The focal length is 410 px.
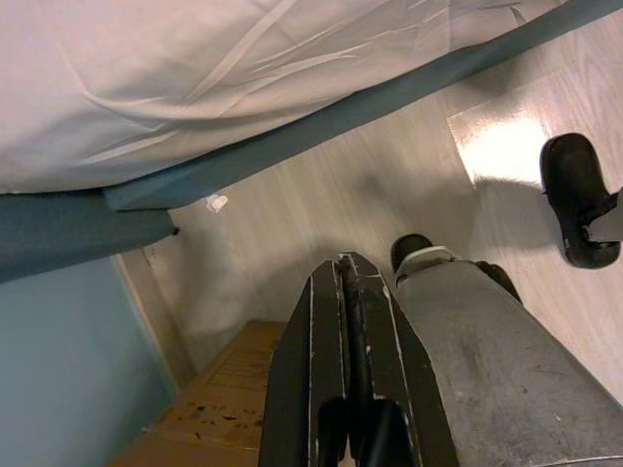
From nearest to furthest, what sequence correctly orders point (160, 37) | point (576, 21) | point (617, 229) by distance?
point (160, 37), point (617, 229), point (576, 21)

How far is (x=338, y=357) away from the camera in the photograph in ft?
0.23

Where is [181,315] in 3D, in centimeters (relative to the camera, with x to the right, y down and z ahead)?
(-23.4, 14.6, 74.5)

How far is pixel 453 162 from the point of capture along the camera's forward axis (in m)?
0.62

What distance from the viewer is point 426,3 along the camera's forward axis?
0.31 metres

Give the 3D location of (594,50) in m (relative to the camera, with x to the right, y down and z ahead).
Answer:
(0.402, -0.259, 0.571)

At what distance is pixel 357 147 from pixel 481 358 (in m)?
0.55

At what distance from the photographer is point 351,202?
66.1 cm

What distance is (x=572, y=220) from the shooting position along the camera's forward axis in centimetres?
57.4

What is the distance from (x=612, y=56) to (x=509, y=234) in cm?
28.3

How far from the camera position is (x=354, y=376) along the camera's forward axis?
0.07m

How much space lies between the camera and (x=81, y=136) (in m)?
0.34

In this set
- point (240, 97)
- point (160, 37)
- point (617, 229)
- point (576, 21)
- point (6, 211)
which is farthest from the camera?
point (576, 21)

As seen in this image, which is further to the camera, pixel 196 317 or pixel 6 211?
pixel 196 317

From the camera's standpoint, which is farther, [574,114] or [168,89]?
[574,114]

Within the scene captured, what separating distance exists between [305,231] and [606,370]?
0.50m

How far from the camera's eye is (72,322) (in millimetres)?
570

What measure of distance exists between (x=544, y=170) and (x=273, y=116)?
1.395 feet

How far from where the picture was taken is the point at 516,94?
0.60 metres

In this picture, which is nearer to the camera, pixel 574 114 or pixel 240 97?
pixel 240 97

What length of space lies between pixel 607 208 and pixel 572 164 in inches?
3.21

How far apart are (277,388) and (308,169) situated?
616mm

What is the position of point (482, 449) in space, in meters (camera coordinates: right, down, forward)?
(0.044, 0.055, 0.105)
